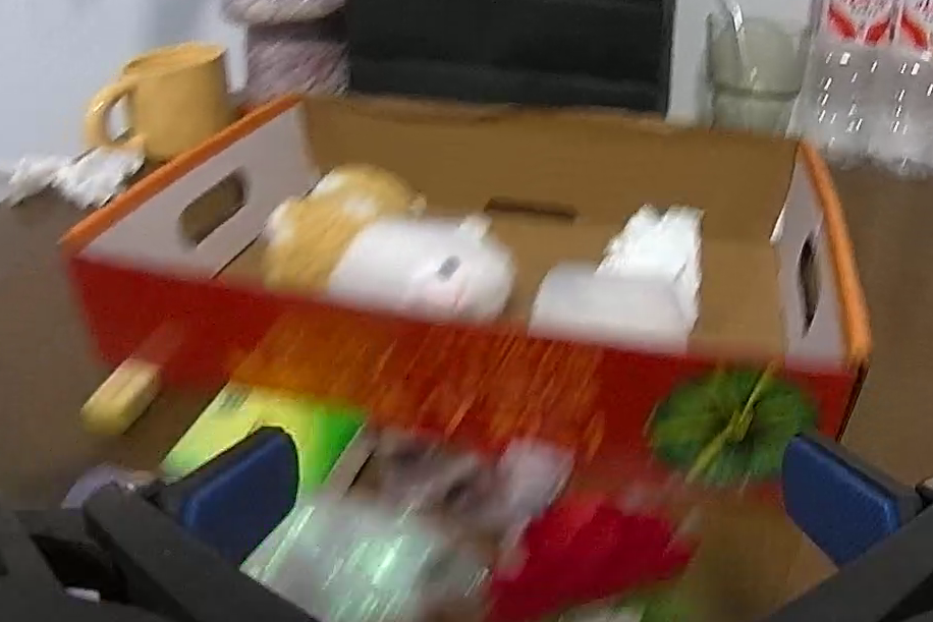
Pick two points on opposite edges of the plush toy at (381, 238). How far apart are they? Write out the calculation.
Physical span ≈ 11.9 cm
Edges: (271, 216), (514, 266)
Span in the image = sqrt((514 - 271)^2 + (266 - 216)^2) = 248 px
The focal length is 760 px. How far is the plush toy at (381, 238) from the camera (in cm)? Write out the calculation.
Depth = focal length * physical span / span in the image = 760 * 11.9 / 248 = 36.5 cm
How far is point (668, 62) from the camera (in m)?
0.548
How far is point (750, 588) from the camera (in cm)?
23.5
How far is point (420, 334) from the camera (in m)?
0.258
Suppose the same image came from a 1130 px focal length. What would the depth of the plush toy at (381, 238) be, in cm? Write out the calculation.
Depth = focal length * physical span / span in the image = 1130 * 11.9 / 248 = 54.2 cm
